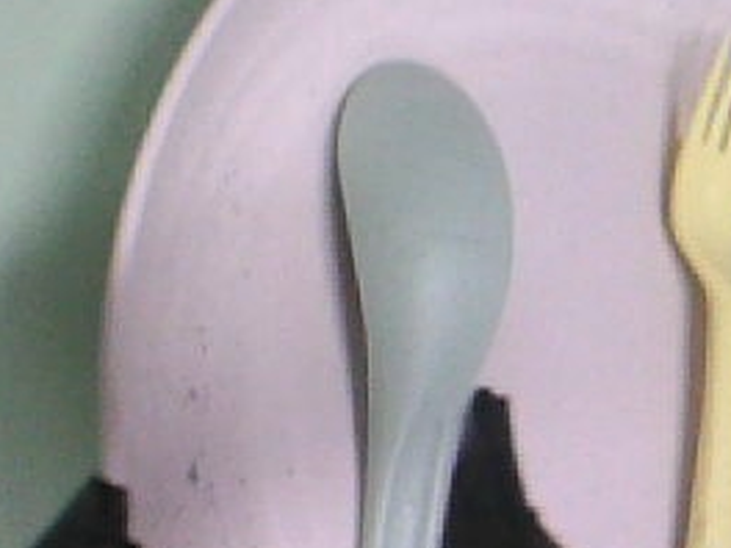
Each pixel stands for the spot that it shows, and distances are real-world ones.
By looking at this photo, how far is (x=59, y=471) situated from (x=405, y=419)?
60mm

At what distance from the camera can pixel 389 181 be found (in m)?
0.235

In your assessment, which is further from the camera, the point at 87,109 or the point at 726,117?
the point at 726,117

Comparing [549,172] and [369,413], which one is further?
[549,172]

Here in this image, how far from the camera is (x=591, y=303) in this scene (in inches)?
10.76

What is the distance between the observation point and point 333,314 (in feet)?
0.777

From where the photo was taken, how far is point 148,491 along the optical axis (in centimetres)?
20.7

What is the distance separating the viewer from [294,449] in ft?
0.756

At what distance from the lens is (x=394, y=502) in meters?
0.235

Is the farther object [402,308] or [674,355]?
[674,355]

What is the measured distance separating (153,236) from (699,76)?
14.7 centimetres

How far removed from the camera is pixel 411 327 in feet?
0.772

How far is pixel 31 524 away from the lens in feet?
0.683

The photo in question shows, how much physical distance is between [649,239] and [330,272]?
0.081 meters

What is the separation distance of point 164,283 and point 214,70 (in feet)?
0.110

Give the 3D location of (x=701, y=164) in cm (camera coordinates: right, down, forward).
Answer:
(7.1, -2.3, 29.1)

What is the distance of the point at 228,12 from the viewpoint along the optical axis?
0.668ft

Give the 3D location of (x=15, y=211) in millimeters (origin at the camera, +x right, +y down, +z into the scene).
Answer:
(-55, -10, 213)

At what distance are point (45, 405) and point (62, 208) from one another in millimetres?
32

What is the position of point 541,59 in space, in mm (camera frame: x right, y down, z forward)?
(35, -43, 273)

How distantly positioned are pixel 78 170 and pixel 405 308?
0.060 meters

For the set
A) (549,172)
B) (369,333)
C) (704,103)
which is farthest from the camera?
(704,103)

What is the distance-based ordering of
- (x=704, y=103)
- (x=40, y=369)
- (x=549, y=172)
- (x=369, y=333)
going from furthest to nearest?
(x=704, y=103) → (x=549, y=172) → (x=369, y=333) → (x=40, y=369)
